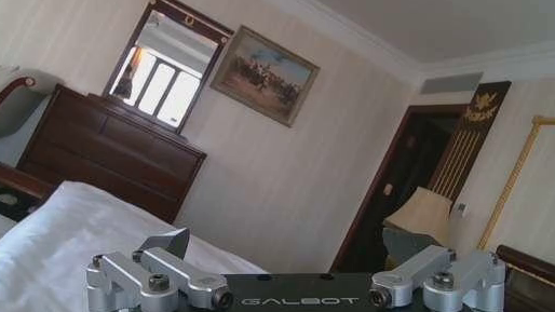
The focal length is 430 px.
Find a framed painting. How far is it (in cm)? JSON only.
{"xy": [266, 77], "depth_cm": 376.3}
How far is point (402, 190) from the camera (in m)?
3.857
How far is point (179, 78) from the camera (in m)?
3.571
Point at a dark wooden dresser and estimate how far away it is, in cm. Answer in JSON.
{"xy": [88, 139], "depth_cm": 303.5}
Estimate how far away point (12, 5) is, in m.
3.280
